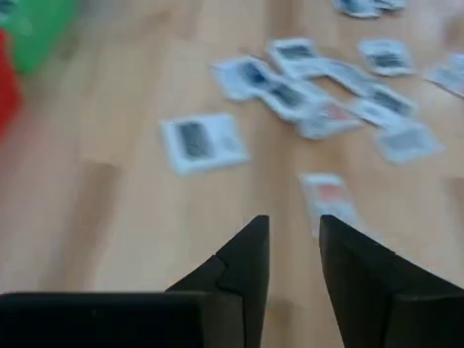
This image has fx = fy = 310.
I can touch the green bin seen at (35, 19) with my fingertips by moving eight inches left, three inches up and seven inches forward.
